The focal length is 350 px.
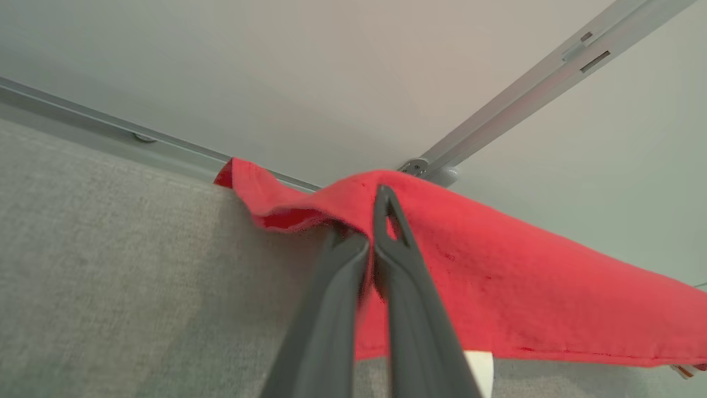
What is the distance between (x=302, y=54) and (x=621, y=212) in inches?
25.32

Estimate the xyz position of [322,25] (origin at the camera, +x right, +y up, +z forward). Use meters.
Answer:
(-0.032, 0.180, 0.347)

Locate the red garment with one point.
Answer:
[539,302]

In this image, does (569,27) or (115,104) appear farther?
(115,104)

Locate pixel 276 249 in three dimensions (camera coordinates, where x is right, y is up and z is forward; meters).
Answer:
(-0.043, -0.028, 0.195)

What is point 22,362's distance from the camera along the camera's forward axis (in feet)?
0.37

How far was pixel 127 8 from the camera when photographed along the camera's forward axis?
0.33 metres

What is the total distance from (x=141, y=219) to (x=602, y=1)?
0.44 meters

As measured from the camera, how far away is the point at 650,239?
71.8 cm

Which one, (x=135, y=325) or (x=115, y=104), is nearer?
(x=135, y=325)

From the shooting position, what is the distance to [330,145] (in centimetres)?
49.2

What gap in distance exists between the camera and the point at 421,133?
18.66 inches

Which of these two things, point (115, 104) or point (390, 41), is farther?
point (115, 104)

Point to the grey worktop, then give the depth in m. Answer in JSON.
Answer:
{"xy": [46, 288], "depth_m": 0.127}

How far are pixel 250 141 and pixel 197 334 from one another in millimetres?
372

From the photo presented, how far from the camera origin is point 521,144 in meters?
0.50

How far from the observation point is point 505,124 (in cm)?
46.4

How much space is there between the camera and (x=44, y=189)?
0.469ft

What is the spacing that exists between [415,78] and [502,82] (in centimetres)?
10.6
